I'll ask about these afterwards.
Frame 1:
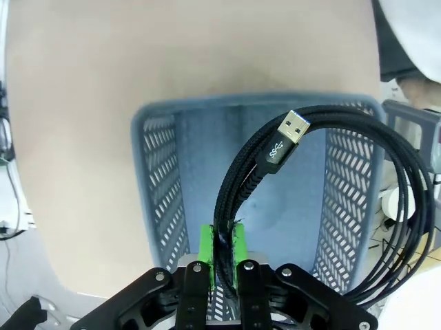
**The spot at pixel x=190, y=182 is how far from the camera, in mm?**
About 338 millimeters.

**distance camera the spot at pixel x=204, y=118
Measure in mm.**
312 millimeters, roughly.

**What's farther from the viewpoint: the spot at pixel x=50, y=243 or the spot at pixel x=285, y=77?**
The spot at pixel x=50, y=243 is farther.

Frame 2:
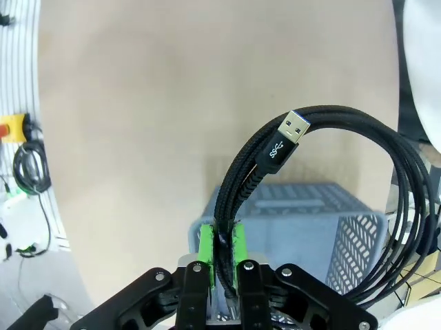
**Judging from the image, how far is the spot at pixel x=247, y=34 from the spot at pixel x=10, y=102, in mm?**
I get 646 millimeters.

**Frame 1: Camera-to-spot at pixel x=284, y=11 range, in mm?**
The depth is 271 millimeters.

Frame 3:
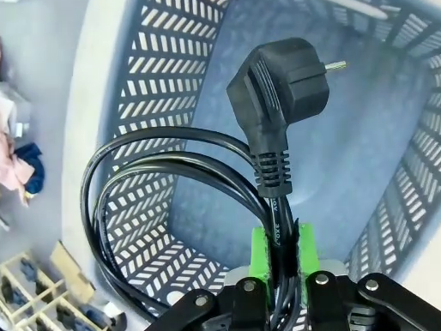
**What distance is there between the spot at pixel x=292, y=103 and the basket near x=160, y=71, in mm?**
Best guess: 151 millimeters.

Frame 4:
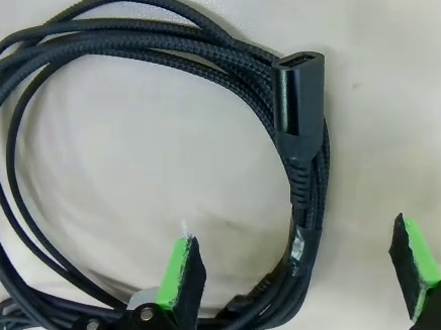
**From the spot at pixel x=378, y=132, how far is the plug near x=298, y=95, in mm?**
Approximately 53 millimeters.

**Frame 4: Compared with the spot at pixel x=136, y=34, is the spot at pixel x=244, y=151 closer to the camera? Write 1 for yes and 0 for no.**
0

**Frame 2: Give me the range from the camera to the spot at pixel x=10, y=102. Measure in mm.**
Its depth is about 493 millimeters.

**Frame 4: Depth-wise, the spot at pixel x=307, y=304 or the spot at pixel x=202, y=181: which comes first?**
The spot at pixel x=202, y=181 is the nearer one.

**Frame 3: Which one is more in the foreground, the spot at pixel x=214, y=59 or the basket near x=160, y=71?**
The closer one is the basket near x=160, y=71.

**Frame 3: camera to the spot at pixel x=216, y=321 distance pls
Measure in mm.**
Estimated at 96 millimeters.

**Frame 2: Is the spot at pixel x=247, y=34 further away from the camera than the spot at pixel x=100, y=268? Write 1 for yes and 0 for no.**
0

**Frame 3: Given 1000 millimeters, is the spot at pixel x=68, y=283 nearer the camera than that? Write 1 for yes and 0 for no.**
0

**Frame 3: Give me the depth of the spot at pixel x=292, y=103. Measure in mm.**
I'd estimate 119 millimeters.

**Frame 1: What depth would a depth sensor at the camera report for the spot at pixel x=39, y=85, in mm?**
Estimated at 300 millimeters.

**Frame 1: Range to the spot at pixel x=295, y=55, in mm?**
The spot at pixel x=295, y=55 sits about 288 millimeters away.

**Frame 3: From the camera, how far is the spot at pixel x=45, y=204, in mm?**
Somewhere near 2094 millimeters.

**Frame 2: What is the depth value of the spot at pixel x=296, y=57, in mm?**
Its depth is about 304 millimeters.

